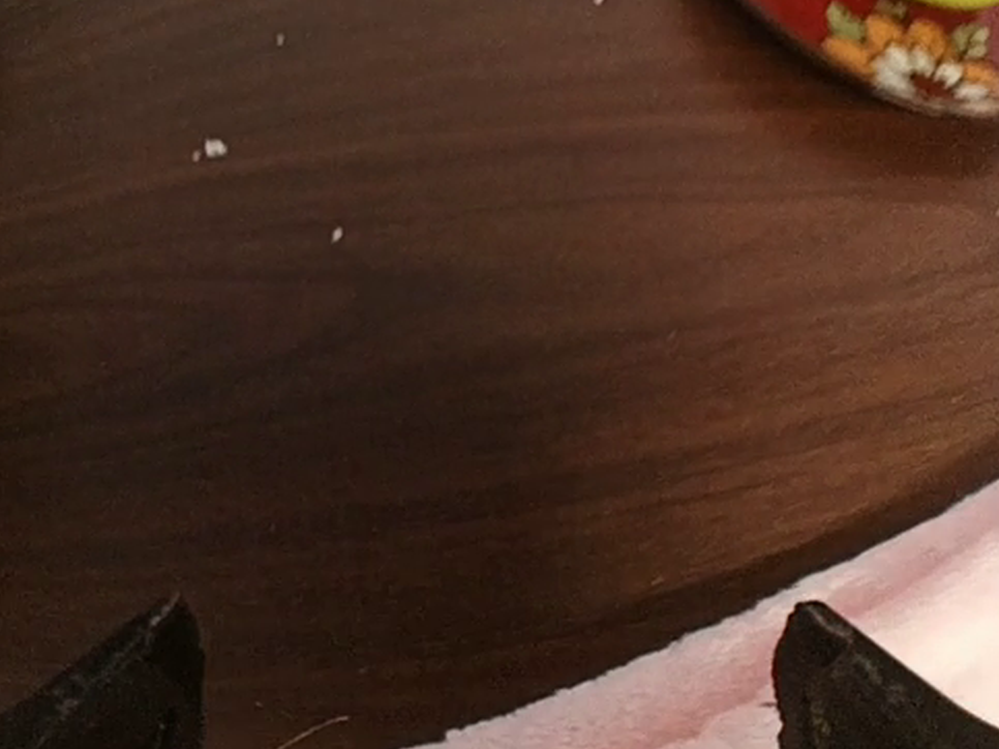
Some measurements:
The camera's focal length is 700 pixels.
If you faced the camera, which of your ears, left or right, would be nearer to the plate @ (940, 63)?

left

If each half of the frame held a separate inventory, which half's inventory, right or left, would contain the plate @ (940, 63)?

right

